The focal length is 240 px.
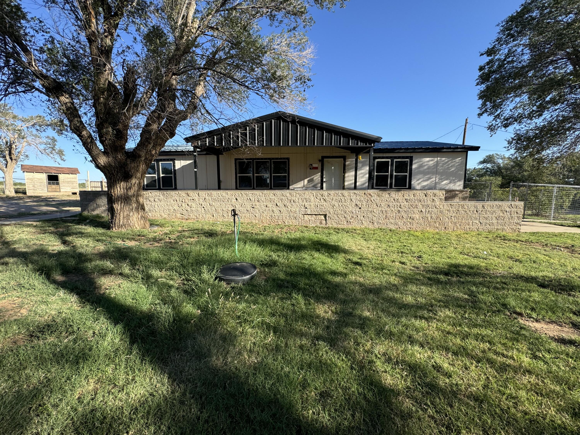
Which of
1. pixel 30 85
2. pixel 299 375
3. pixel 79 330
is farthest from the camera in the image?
pixel 30 85

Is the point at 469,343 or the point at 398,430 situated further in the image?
the point at 469,343

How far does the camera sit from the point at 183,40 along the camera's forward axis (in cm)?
566

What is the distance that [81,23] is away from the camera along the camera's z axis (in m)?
5.67

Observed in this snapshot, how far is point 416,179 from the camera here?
1266 centimetres

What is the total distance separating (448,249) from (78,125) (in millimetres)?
9534

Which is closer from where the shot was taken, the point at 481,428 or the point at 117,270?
the point at 481,428

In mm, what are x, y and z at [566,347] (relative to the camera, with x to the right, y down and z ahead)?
(2601, 1220, 2289)

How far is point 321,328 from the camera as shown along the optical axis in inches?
97.0

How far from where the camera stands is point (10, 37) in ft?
16.9

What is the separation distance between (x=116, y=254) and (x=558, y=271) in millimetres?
8009

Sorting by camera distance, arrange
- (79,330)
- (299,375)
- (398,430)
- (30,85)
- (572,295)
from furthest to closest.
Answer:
(30,85), (572,295), (79,330), (299,375), (398,430)

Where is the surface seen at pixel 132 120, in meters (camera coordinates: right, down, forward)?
(-4.39, -2.70, 6.78)

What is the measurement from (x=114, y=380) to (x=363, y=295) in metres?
2.70

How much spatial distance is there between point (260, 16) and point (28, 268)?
7.98 meters

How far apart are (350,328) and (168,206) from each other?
887cm

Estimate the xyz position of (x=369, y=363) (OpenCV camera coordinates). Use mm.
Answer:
(653, 1196, 1997)

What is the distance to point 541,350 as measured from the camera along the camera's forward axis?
2215 mm

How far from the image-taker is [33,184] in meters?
23.3

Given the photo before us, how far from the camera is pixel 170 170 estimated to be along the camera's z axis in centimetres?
1398

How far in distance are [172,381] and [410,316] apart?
2.45 m

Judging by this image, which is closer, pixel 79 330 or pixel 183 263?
pixel 79 330

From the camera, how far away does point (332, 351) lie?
2.11 m
